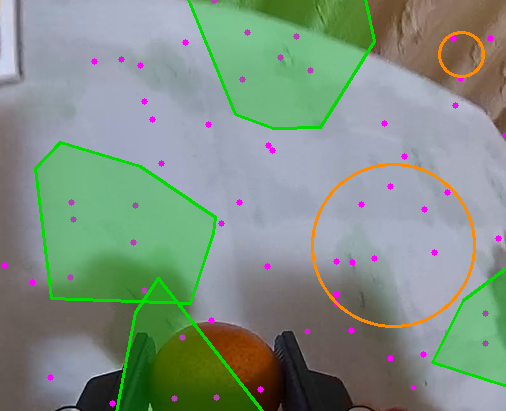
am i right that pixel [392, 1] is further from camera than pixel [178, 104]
yes

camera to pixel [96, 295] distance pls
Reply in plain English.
Seen from the camera, pixel [96, 295] lies at a depth of 6.0 inches.

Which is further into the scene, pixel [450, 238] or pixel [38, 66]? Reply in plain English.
Of pixel [450, 238] and pixel [38, 66], the camera is farther from pixel [450, 238].

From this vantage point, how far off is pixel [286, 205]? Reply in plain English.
Relative to the camera, pixel [286, 205] sits at a depth of 9.0 inches.

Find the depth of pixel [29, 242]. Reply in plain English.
Pixel [29, 242] lies at roughly 6.1 inches from the camera.

